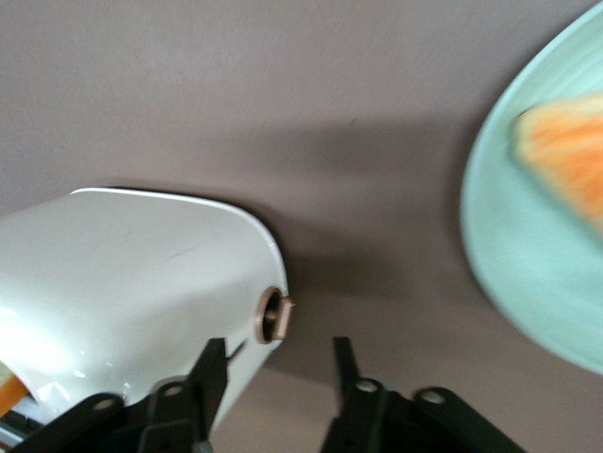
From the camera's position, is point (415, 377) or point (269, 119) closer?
point (269, 119)

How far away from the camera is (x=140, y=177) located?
0.989 feet

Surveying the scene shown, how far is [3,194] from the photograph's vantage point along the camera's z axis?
383 mm

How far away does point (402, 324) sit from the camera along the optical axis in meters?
0.260

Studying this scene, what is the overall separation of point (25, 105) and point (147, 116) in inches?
5.46

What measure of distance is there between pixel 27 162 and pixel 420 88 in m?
0.365

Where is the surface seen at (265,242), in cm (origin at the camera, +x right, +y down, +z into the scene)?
(-2.7, 1.0, 24.3)

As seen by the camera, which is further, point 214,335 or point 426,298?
point 426,298

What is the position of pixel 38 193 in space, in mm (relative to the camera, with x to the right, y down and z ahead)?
(-268, -34, 361)

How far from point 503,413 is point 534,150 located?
0.632 ft

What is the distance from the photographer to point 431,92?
199 millimetres

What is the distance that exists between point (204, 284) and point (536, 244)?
185 mm

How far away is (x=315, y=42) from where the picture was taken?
0.213m

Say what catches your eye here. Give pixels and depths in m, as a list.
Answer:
- small round knob (275, 316): 0.231 m
- toaster (133, 284): 0.170 m

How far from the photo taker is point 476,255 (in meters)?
0.205

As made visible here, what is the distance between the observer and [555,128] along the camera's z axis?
6.36 inches

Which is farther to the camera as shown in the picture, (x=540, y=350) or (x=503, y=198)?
(x=540, y=350)

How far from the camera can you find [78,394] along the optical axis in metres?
0.142
